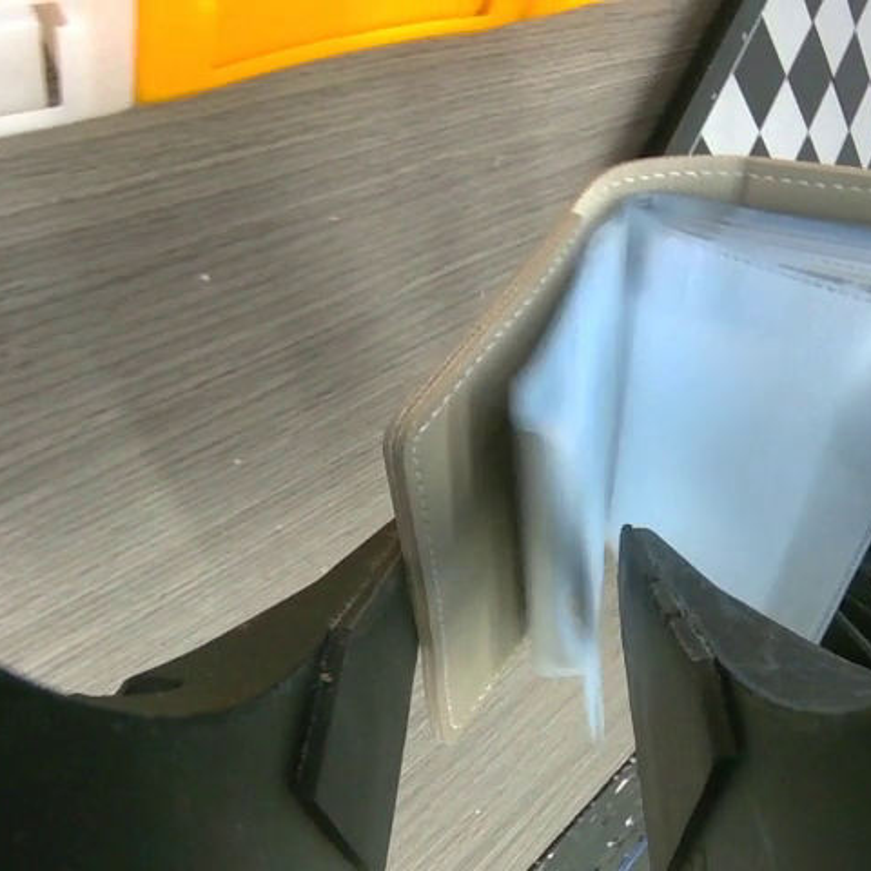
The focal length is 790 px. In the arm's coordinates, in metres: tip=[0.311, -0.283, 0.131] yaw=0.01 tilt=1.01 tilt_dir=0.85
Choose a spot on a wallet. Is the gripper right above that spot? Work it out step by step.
Wallet: at (449, 452)
Going straight down, the gripper lands at: (515, 533)
Error right in the picture ~ -0.025 m
Error up in the picture ~ 0.020 m
Picture right, in the arm's axes = (cos(yaw), sin(yaw)) = (cos(0.01), sin(0.01)) = (1.000, 0.010)
Picture up, in the arm's axes = (-sin(yaw), cos(yaw)) = (-0.010, 1.000)
Move = error right * picture right + error up * picture up = -0.025 * (1.000, 0.010) + 0.020 * (-0.010, 1.000) = (-0.025, 0.020) m
New position = tip + move = (0.311, -0.283) + (-0.025, 0.020) = (0.286, -0.263) m
Length of the move = sqrt((-0.025)**2 + 0.020**2) = 0.032 m
Lined up (within 0.02 m)? 0.032 >= 0.02, so no
